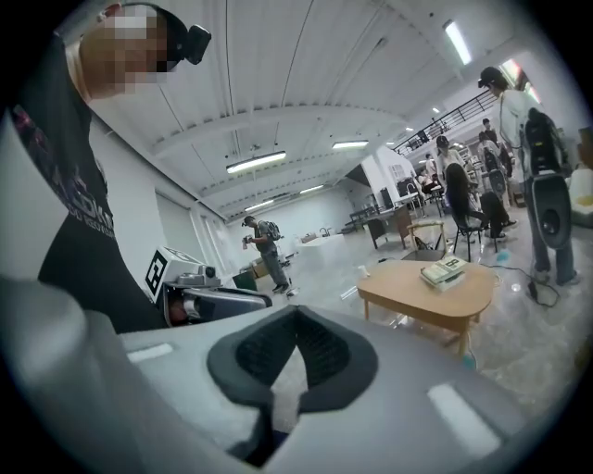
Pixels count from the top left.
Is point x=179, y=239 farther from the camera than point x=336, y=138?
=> no
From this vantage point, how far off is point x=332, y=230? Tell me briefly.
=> Depth: 5.45 m.
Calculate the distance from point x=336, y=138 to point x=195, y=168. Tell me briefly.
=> Around 3.37 m, point to point.
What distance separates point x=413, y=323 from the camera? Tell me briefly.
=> Somewhere near 0.85 m.
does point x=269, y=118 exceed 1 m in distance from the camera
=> yes
